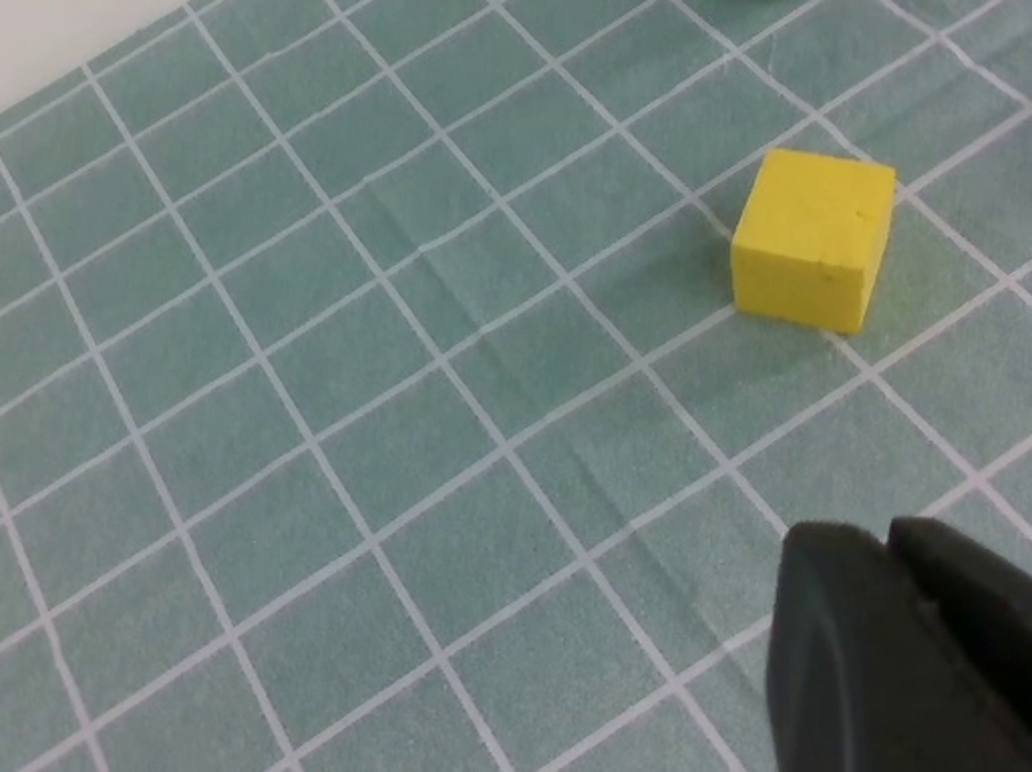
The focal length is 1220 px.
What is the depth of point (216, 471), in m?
0.396
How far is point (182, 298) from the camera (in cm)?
44.1
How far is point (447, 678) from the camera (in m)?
0.339
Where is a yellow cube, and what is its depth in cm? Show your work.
Location: (817, 234)
Endpoints: (792, 321), (828, 156)
Apparent span = √((828 - 792)² + (321 - 156)²) = 169 px
Actual span ≈ 5.0 cm
Depth = focal length · actual span / apparent span = 1220 · 5.0 / 169 = 36.1 cm
